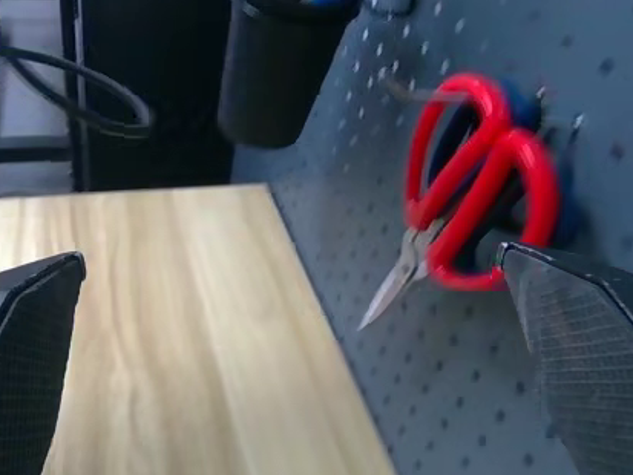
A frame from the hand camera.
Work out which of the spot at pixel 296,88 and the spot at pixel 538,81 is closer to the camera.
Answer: The spot at pixel 538,81.
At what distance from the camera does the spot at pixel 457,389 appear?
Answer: About 34.9 cm.
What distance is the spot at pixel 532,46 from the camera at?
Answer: About 27.3 cm.
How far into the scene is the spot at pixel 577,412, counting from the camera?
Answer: About 9.0 cm.
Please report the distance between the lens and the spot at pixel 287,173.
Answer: About 58.5 cm.
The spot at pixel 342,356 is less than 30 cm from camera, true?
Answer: Nope.
